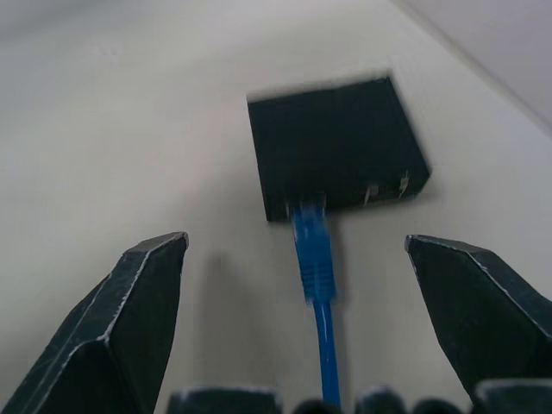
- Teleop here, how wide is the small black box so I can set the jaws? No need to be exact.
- approx. 53 millimeters
